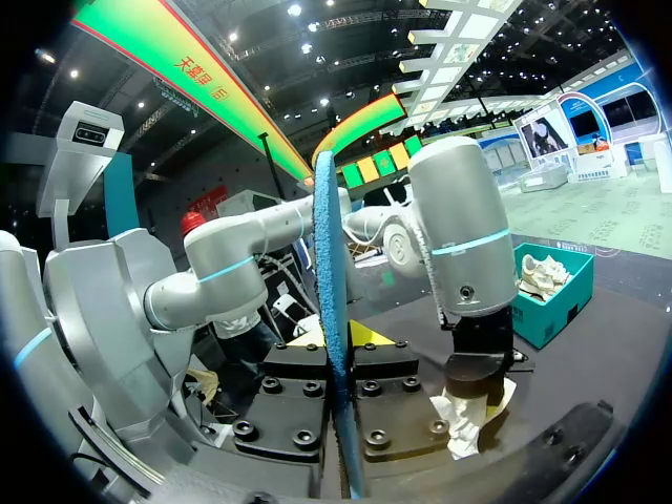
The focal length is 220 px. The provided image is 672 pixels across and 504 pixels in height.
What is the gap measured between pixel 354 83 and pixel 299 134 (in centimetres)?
279.6

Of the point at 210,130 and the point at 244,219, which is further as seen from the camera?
the point at 210,130

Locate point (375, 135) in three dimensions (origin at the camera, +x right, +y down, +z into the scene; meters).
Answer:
(1.309, -3.987, 7.686)

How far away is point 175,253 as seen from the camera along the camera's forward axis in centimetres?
603.8

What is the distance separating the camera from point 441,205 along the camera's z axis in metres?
0.198

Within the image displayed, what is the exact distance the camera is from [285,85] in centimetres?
523.3

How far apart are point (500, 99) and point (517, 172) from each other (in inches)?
147.98

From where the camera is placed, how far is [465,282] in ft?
0.629

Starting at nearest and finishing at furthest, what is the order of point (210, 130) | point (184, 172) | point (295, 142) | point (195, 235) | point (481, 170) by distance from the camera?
1. point (481, 170)
2. point (195, 235)
3. point (210, 130)
4. point (184, 172)
5. point (295, 142)

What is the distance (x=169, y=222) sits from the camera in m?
5.990

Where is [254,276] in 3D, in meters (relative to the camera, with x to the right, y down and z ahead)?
(-0.161, 0.066, 0.392)

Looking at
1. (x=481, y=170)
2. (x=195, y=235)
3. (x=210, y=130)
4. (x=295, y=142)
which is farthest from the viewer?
(x=295, y=142)

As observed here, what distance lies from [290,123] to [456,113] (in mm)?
6631

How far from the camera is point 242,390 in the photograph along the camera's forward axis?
73.14 inches

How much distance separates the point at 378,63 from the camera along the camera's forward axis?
517.5 centimetres

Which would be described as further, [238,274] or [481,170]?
[238,274]

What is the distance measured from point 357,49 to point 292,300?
646.4 centimetres

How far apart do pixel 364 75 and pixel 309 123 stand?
8.834 feet

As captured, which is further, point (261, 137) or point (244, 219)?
point (261, 137)

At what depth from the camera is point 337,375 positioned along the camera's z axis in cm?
8.0

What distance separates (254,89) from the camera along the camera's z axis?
194.90 inches

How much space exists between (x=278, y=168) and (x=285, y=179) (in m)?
0.468

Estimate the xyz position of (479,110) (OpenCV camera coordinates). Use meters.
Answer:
(5.851, -5.519, 6.845)
